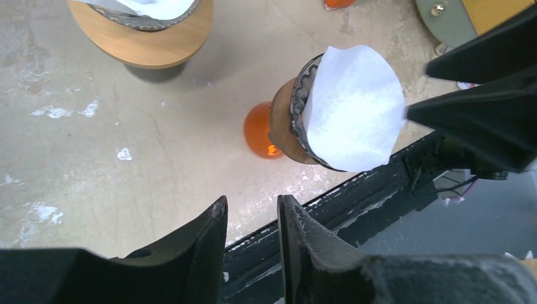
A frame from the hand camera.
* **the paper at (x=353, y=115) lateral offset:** right 7.2 cm
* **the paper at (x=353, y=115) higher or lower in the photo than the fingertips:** higher
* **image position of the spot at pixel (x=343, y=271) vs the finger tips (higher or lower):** lower
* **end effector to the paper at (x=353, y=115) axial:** 8.9 cm
